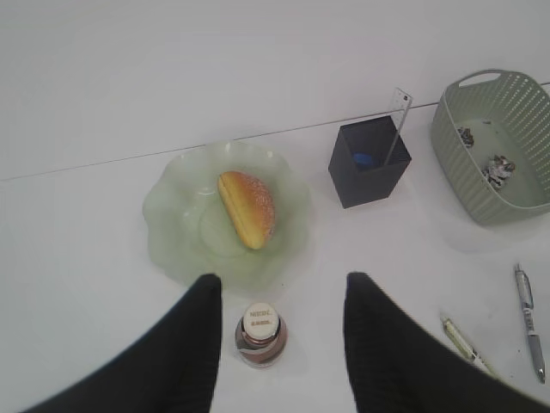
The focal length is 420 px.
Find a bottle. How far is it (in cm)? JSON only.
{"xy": [260, 331], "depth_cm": 37.6}
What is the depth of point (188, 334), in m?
0.09
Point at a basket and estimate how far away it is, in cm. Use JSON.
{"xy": [504, 109], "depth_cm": 66.3}
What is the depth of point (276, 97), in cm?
69.9
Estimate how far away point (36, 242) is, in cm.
58.0
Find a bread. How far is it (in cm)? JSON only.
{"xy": [247, 198], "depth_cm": 54.2}
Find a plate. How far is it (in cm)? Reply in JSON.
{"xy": [193, 238], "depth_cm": 57.5}
